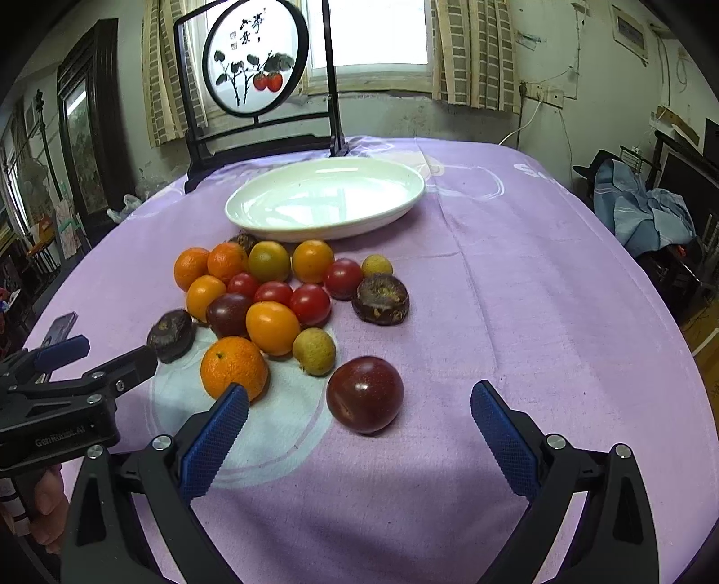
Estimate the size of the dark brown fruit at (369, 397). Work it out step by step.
Actual span ≈ 3.8 cm
Opposite edges: (339, 367), (392, 420)
Span in pixels = sqrt((392 - 339)^2 + (420 - 367)^2) = 75 px
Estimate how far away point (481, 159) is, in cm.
44.9
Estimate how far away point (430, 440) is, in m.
0.137
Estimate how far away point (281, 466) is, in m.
0.131
